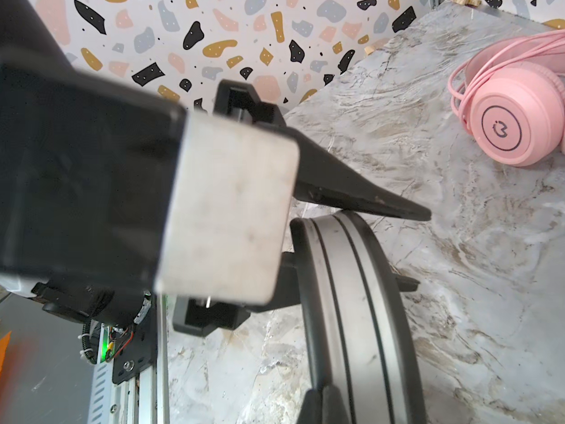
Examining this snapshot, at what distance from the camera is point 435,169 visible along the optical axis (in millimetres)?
389

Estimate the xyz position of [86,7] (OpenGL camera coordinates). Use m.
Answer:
(-0.307, 0.304, -0.552)

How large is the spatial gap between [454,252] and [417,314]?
79mm

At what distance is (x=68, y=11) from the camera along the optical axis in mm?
552

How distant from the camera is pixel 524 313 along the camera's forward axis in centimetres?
25.2

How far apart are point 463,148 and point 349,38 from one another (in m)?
0.40

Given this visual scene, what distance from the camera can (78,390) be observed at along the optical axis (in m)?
0.49

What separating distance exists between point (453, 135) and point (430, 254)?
0.18m

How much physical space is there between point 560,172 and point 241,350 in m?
0.42

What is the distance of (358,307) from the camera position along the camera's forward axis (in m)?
0.10

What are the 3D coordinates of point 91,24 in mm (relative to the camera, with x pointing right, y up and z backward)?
(-308, 288, -566)

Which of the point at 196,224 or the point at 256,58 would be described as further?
the point at 256,58

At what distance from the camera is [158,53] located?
1.999ft

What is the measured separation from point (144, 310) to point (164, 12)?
0.47 meters

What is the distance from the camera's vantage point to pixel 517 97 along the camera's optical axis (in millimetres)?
279

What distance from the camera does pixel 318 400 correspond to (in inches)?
3.23

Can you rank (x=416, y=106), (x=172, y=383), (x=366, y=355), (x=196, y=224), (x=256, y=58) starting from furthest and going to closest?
(x=256, y=58) → (x=416, y=106) → (x=172, y=383) → (x=366, y=355) → (x=196, y=224)

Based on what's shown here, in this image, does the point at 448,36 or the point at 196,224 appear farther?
the point at 448,36

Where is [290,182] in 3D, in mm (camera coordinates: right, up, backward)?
(2, 5, -57)

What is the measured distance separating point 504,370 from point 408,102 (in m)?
0.39

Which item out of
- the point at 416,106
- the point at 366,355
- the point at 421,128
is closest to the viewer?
the point at 366,355

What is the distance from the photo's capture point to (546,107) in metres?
0.27

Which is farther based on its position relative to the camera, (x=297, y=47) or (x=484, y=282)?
(x=297, y=47)
